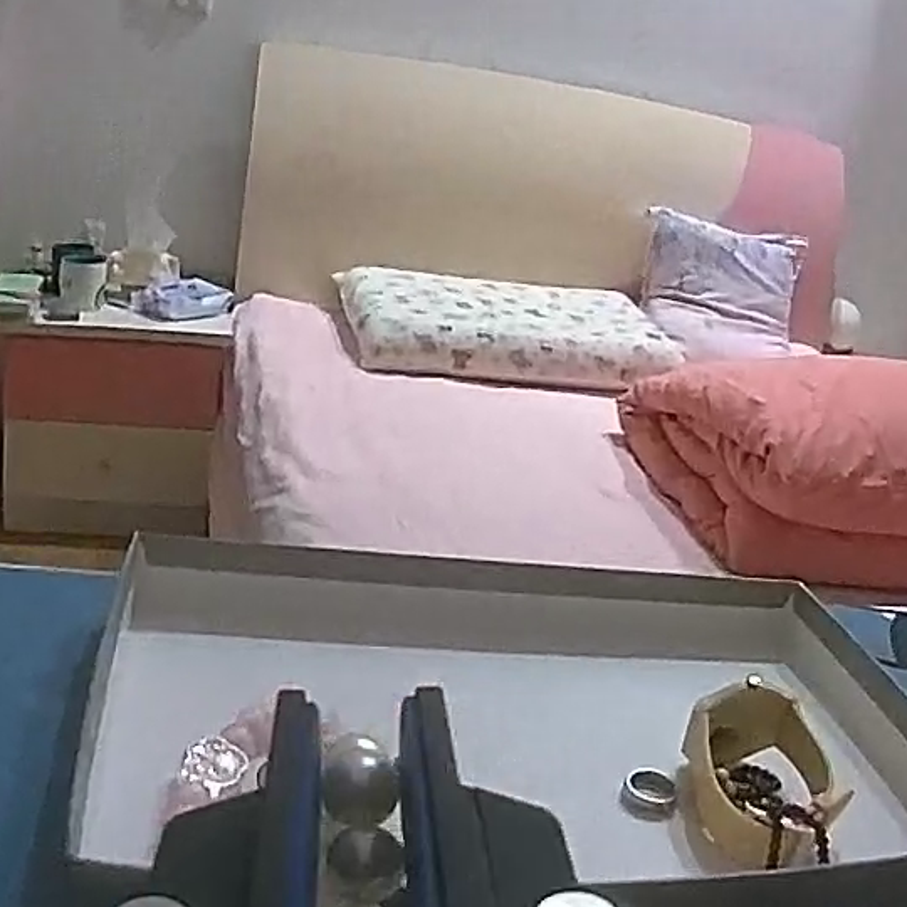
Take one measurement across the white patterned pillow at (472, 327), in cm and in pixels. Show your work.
Actual span: about 66.8 cm
Opposite edges: (346, 316), (679, 346)
Span in the image = sqrt((679 - 346)^2 + (346 - 316)^2) = 334 px
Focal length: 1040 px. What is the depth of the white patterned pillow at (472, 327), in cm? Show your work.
Depth = focal length * actual span / span in the image = 1040 * 66.8 / 334 = 208.0 cm
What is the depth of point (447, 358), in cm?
189.1
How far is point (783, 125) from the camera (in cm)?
232.5
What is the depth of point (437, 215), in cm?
221.7
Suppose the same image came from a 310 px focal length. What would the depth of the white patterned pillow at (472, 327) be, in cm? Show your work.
Depth = focal length * actual span / span in the image = 310 * 66.8 / 334 = 62.0 cm
